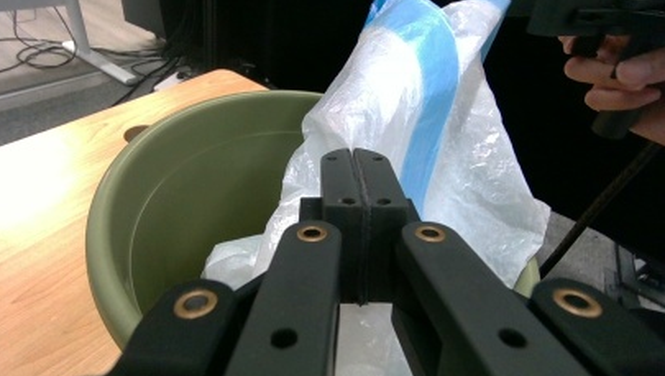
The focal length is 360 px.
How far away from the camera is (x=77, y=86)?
1620 millimetres

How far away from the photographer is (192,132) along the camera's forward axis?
219 mm

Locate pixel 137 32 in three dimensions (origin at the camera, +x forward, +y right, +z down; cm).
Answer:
(212.8, -117.7, -94.0)

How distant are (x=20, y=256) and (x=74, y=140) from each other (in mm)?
187

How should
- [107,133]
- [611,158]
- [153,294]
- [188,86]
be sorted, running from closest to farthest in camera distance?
[153,294], [107,133], [188,86], [611,158]

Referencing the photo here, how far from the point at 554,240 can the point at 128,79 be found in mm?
2060

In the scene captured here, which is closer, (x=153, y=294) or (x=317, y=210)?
(x=317, y=210)

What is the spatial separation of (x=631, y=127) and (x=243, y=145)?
298mm

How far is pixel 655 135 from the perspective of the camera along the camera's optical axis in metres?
0.270

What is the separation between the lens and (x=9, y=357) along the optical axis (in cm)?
26.8

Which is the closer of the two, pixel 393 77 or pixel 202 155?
pixel 393 77

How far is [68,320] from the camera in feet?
0.970

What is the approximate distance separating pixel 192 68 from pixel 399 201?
2.077 metres

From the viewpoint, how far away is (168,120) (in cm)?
20.2

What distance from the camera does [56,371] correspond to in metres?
0.267

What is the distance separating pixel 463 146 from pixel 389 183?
4.14 inches

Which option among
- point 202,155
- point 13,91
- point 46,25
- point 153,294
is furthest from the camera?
point 46,25

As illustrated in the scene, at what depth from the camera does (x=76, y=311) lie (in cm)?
30.3

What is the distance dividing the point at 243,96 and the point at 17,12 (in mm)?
2608

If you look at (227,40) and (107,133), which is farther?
(227,40)

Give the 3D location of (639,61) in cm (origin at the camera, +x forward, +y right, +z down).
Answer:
(22.1, 19.0, -7.8)

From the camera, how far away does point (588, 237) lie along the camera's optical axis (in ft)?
5.167

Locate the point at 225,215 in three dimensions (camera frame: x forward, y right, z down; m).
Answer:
(0.274, -0.082, 0.022)
